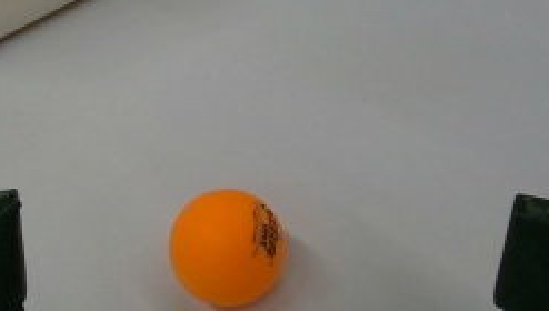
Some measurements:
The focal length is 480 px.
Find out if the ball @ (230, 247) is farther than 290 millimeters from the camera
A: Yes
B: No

B

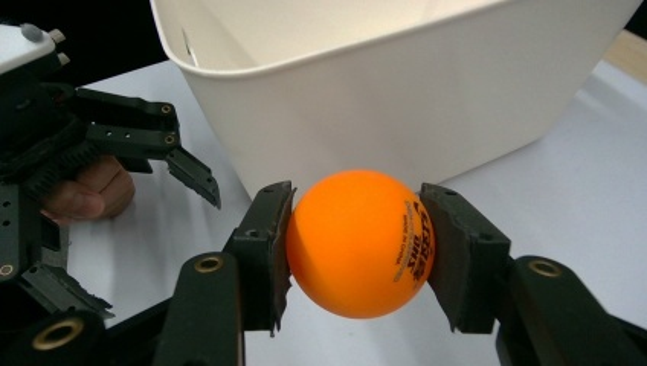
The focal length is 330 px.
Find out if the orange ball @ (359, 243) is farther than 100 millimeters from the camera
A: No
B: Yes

A

